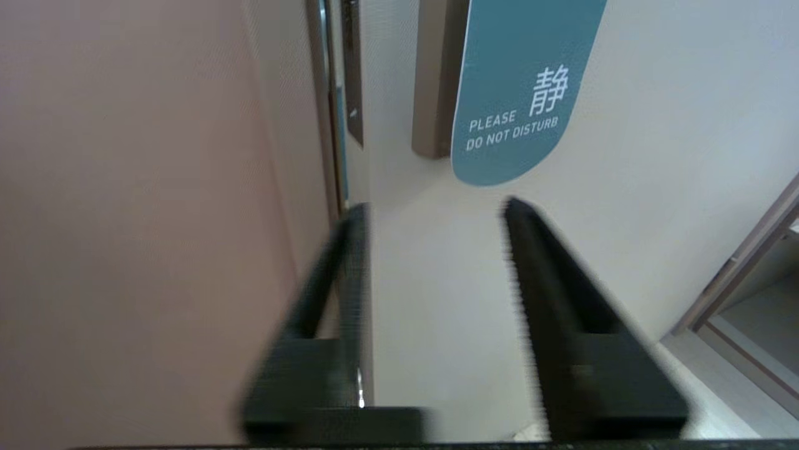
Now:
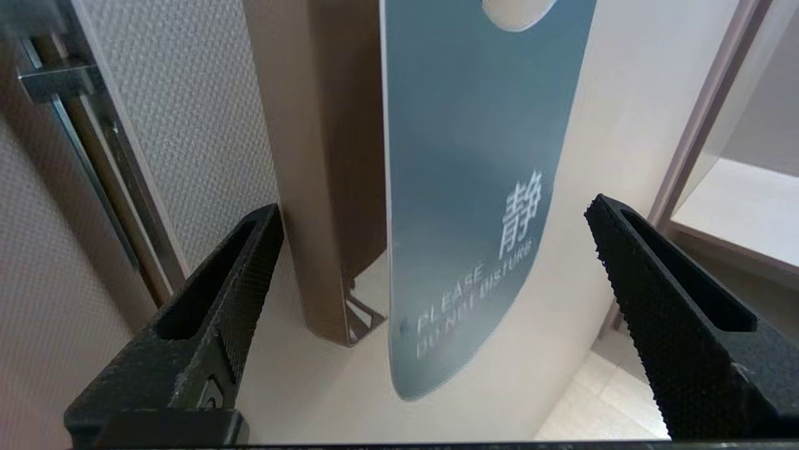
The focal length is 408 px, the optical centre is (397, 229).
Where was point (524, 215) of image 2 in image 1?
[552, 93]
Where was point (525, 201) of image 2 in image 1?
[553, 83]
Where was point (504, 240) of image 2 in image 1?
[534, 103]
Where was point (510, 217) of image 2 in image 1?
[539, 88]
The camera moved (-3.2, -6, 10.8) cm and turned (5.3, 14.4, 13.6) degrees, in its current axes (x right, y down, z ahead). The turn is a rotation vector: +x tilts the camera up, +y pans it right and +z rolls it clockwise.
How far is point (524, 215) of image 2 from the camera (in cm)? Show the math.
Same point in image 1: (552, 93)
Lens distortion: small
Without the rotation = (552, 93) rotated by (-5.3, -14.4, -13.6) degrees = (412, 121)
Disparity in x = 412 - 524 = -112 px
Pixels from centre = 412 - 397 = 15 px
Depth = (focal length * move right - pixels from centre * move ahead) / disparity = (408 * (-3.2) - 15 * 10.8) / (-112) = (-1305.6 - 162) / (-112) = -1467.6 / (-112) = 13.1 cm
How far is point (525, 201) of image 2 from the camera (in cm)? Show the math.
Same point in image 1: (553, 83)
Lens distortion: small
Without the rotation = (553, 83) rotated by (-5.3, -14.4, -13.6) degrees = (411, 112)
Disparity in x = 411 - 525 = -114 px
Pixels from centre = 411 - 397 = 14 px
Depth = (focal length * move right - pixels from centre * move ahead) / disparity = (408 * (-3.2) - 14 * 10.8) / (-114) = (-1305.6 - 151.2) / (-114) = -1456.8 / (-114) = 12.8 cm
